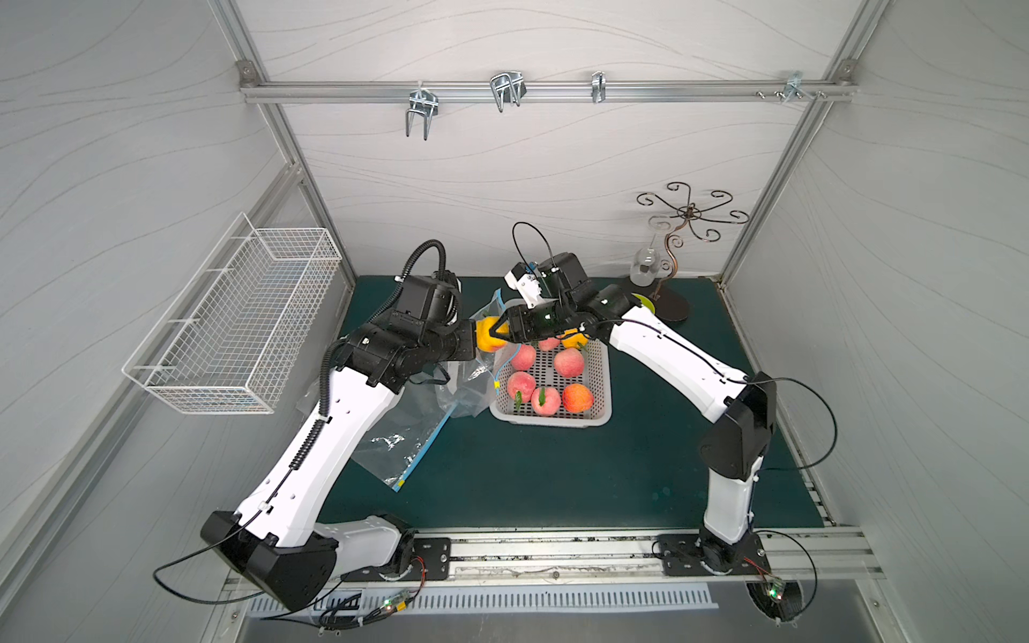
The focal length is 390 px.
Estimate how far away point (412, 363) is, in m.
0.484
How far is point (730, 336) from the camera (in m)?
1.126
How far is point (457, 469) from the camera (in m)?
0.867
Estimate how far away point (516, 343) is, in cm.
69.9
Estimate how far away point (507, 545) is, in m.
0.773
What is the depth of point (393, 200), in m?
1.036
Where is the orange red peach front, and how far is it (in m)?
(577, 398), 0.903 m
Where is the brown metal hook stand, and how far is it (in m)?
(669, 305), 1.141 m
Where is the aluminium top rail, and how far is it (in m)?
(818, 90), 0.809 m
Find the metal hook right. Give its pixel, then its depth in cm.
(793, 89), 78.0 cm
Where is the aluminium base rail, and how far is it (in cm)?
(584, 553), 76.5 cm
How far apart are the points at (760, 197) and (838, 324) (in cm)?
40.2
